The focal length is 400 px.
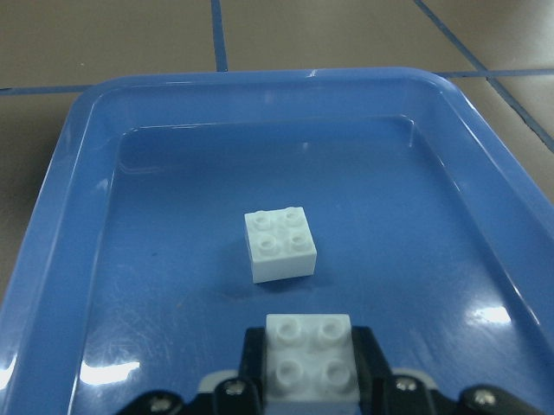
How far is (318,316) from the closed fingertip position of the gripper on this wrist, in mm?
22

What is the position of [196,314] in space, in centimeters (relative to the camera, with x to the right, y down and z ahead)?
(-4.0, 5.2, 19.7)

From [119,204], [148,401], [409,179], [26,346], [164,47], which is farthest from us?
[164,47]

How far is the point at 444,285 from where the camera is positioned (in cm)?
21.4

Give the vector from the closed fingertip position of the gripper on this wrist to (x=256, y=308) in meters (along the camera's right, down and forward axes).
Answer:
(-0.023, -0.007, 0.040)

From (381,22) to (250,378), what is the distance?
0.426 m

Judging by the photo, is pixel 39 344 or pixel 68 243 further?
pixel 68 243

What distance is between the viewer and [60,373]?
170mm

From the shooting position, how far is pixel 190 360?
182 millimetres

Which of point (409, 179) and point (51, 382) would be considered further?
point (409, 179)

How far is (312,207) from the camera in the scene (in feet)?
0.815

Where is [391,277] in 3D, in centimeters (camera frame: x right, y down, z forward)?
(6.1, 3.8, 21.6)

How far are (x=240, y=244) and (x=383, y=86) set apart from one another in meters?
0.169

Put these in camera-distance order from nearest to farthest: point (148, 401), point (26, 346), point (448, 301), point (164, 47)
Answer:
point (148, 401)
point (26, 346)
point (448, 301)
point (164, 47)

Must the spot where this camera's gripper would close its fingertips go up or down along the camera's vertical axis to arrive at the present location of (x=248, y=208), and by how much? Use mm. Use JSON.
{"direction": "up", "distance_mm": 57}

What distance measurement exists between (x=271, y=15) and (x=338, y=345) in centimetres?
39.7

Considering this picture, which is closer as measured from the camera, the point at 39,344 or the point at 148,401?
the point at 148,401

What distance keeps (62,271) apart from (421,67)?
0.341m

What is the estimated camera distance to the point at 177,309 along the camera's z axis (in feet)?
0.651

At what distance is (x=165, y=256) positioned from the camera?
21.9cm

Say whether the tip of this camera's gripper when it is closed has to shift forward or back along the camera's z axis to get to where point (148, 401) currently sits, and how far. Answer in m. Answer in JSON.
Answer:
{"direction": "back", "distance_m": 0.056}

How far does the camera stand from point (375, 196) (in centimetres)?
25.7

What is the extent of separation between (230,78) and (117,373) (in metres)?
0.203

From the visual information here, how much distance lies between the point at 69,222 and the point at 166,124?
0.116 meters

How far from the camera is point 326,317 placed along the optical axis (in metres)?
0.147

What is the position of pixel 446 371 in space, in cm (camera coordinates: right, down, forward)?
(7.6, 7.5, 18.3)

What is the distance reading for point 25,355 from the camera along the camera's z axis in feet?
0.502
